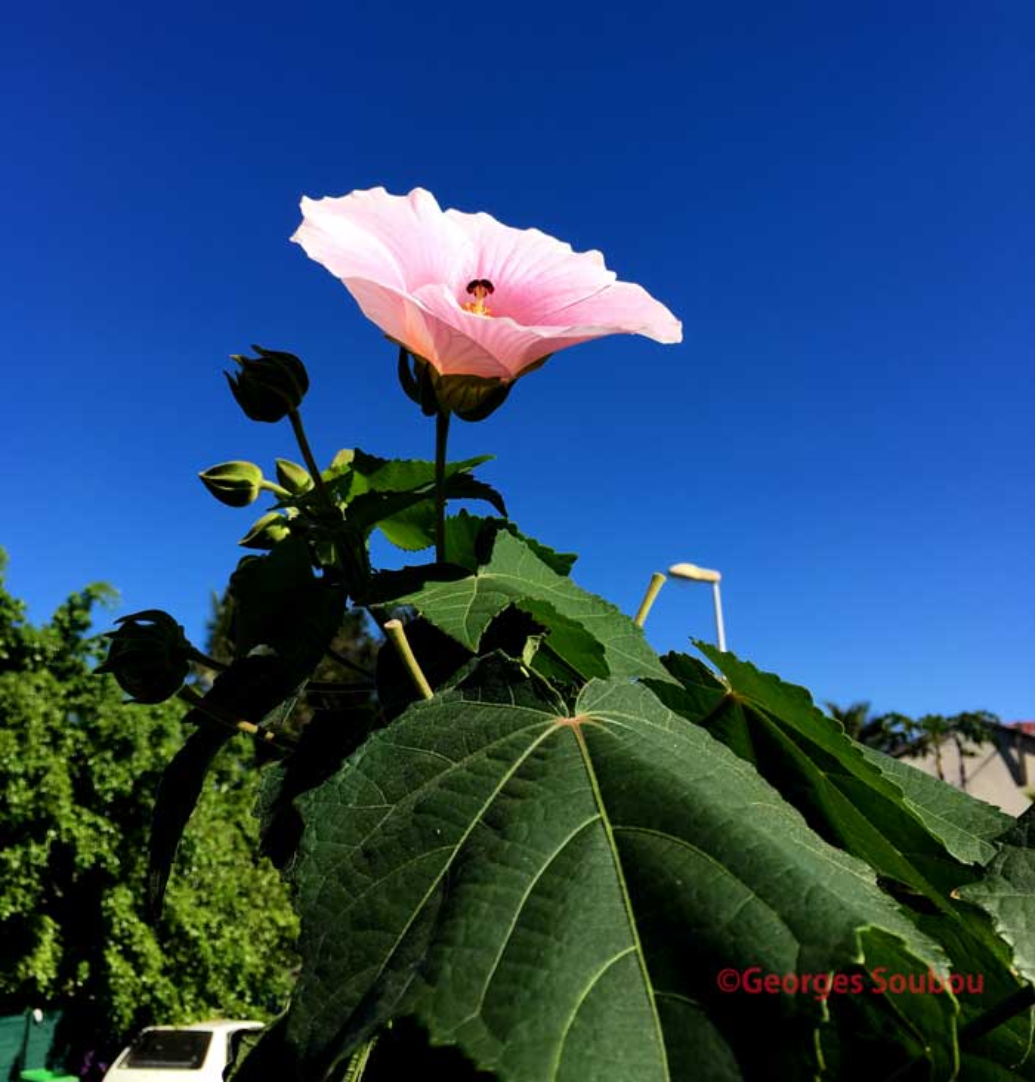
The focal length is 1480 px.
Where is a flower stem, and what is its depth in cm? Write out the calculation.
Position in the image: (439, 481)
Opposite edges: (439, 562), (441, 407)
Size in the image = sqrt((441 - 439)**2 + (562 - 407)**2) = 155 px
Actual size ~ 4.7 cm
Distance = focal length * actual size / size in the image = 1480 * 4.7 / 155 = 44.9 cm
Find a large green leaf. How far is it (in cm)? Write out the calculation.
Position in the image: (862, 812)
Opposite edges: (700, 646), (1025, 1036)
Size in the image = sqrt((1025 - 700)**2 + (1036 - 646)**2) = 508 px
Actual size ~ 14.9 cm
Distance = focal length * actual size / size in the image = 1480 * 14.9 / 508 = 43.4 cm
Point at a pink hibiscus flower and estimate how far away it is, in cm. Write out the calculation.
Position in the image: (472, 283)
Opposite edges: (294, 235), (679, 339)
Size in the image = sqrt((679 - 294)**2 + (339 - 235)**2) = 399 px
Actual size ~ 12.1 cm
Distance = focal length * actual size / size in the image = 1480 * 12.1 / 399 = 44.9 cm
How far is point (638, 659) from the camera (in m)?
0.434
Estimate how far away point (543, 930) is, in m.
0.316
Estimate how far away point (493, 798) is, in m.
0.350
